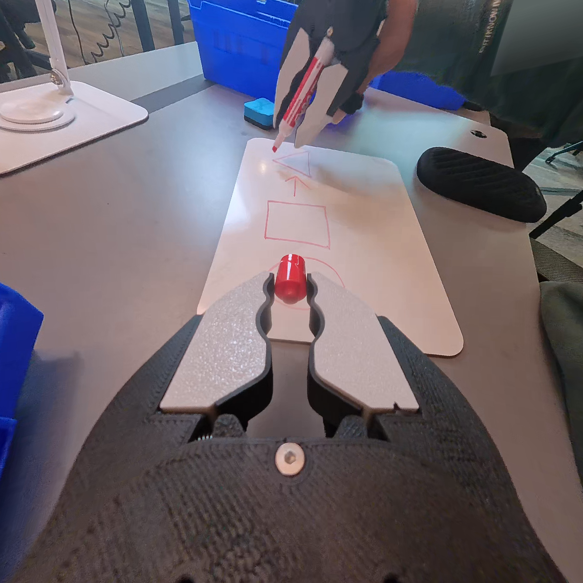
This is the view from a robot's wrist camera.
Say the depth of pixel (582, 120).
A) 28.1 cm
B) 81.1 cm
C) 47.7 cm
A
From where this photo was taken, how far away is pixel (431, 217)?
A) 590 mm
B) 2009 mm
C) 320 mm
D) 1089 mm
C
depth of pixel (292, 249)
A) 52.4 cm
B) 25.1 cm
B
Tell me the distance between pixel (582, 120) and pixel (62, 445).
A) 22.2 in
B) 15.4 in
A
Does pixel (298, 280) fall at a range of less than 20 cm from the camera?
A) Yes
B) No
A
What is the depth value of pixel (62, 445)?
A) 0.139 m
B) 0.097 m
A
